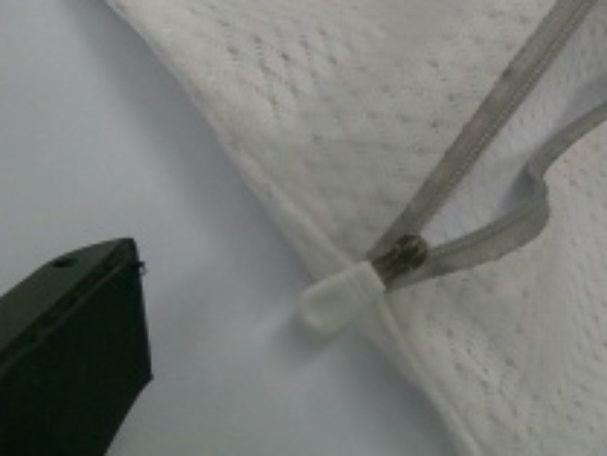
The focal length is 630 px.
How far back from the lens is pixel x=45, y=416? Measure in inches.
2.7
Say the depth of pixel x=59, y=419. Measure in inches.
2.8
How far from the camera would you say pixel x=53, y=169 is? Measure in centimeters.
13.8
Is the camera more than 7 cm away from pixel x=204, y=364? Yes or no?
Yes.
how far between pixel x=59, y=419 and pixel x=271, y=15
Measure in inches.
4.7
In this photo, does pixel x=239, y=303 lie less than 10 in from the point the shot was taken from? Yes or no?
Yes.
